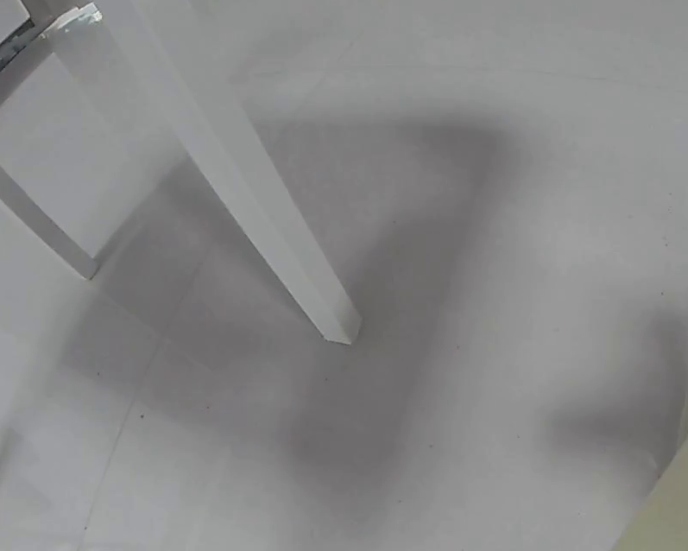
How far off is the spot at pixel (511, 108) from whoever took this picture?
a. 49.1cm
b. 30.5cm
Answer: a.
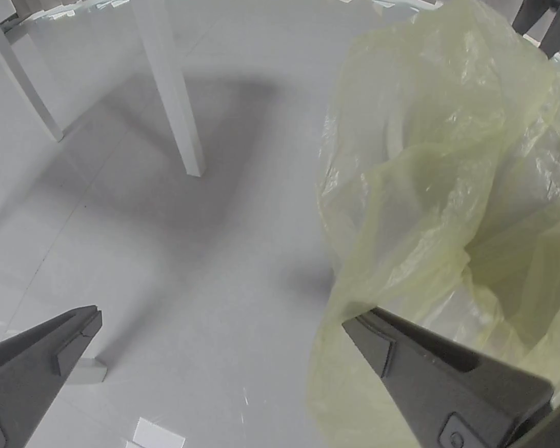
How far off is the spot at pixel (313, 127) from whoever took this picture?
a. 69.9cm
b. 23.9cm
c. 48.9cm
d. 34.1cm
Answer: c.
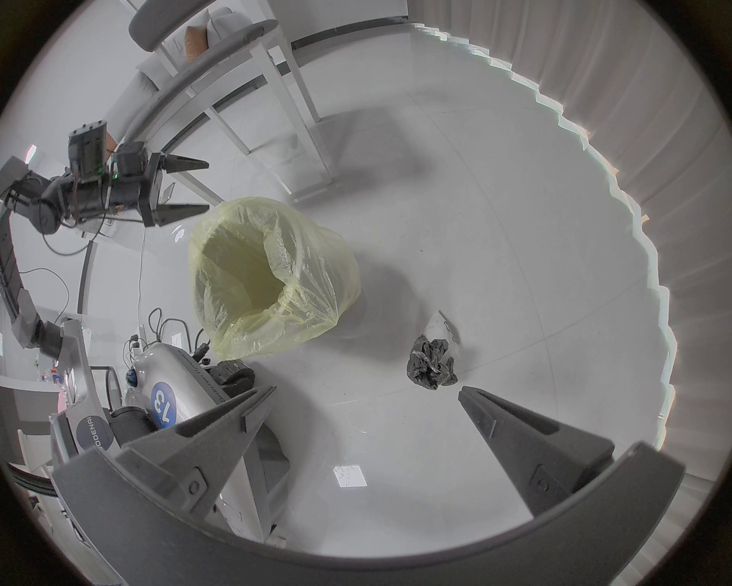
How far off is the spot at pixel (444, 173) from whoever took this picture?
a. 22.8cm
b. 48.5cm
Answer: b.
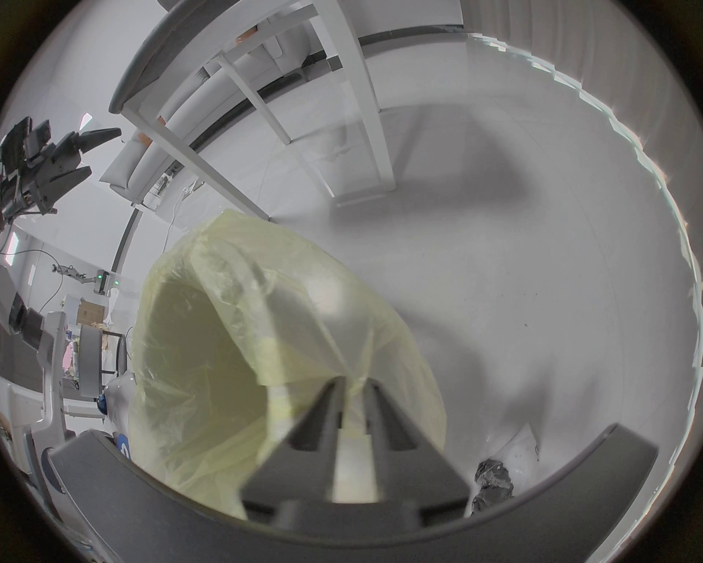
How far off is the spot at pixel (510, 171) from whoever took this picture?
a. 47.4cm
b. 10.5cm
c. 28.6cm
d. 17.3cm
Answer: c.
